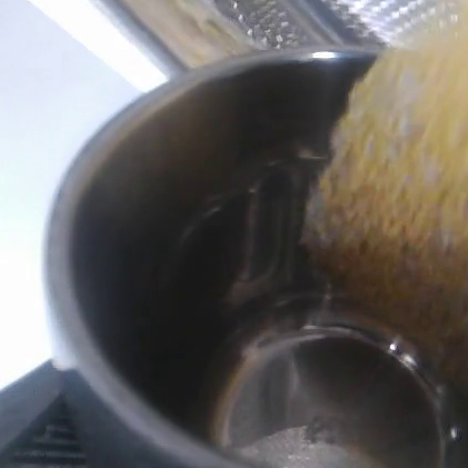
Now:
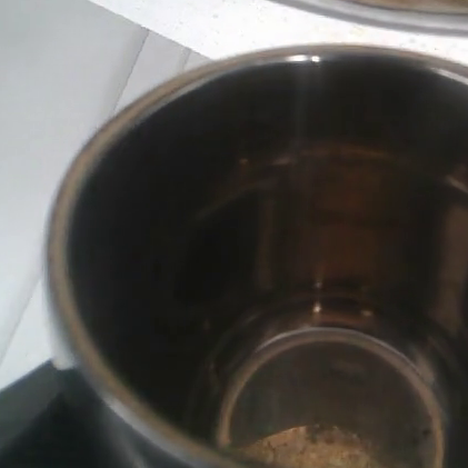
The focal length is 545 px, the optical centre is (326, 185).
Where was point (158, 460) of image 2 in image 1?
on the gripper
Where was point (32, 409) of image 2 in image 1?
on the gripper
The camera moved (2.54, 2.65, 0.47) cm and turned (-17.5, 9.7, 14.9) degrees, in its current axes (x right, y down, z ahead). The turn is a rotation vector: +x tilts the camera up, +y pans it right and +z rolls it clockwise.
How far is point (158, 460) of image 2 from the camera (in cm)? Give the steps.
Match in image 1: it moves with the camera, so can't triangulate
Depth ≈ 6.0 cm
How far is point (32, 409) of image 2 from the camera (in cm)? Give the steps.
Match in image 1: it moves with the camera, so can't triangulate
Depth ≈ 6.5 cm
